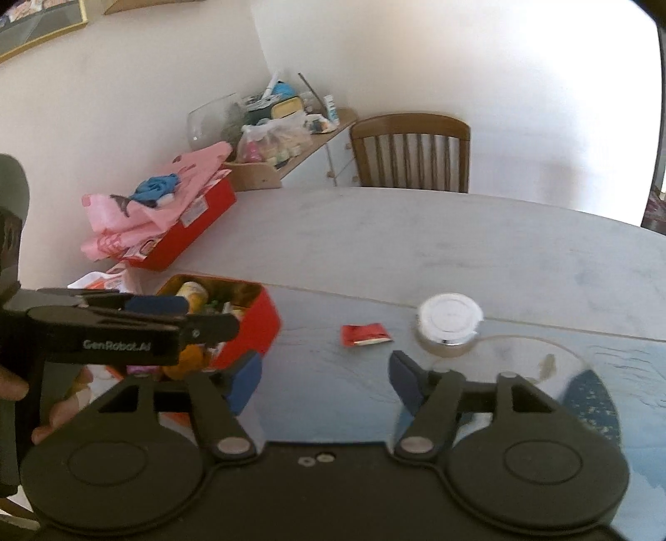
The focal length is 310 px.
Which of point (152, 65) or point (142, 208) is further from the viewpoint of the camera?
point (152, 65)

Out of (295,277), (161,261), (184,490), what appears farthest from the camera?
(161,261)

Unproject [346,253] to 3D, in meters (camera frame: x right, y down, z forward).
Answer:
(0.030, -0.048, 0.483)

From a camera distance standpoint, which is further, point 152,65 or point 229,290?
point 152,65

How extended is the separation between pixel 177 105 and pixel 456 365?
3.163 feet

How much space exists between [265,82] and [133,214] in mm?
957

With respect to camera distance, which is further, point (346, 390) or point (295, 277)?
point (295, 277)

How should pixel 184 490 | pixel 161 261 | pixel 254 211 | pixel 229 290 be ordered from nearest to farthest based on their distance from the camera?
pixel 184 490, pixel 229 290, pixel 161 261, pixel 254 211

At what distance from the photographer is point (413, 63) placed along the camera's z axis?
0.877 m

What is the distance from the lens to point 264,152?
30.41 inches

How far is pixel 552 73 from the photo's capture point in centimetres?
66.0

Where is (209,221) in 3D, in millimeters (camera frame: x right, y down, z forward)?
(-277, -147, 677)

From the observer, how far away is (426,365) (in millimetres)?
310

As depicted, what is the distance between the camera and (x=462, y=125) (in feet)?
2.888

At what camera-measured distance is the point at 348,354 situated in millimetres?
344

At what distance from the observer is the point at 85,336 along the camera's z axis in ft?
0.363

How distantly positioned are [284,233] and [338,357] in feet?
1.002

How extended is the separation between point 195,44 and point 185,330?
1045 millimetres

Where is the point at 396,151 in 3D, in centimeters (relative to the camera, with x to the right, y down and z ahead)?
(26.7, -51.7, 110.6)

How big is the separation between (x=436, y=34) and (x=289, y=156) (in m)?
0.702

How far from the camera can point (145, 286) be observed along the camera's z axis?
554mm

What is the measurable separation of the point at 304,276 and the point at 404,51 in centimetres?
96.3

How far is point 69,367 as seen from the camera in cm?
14.0
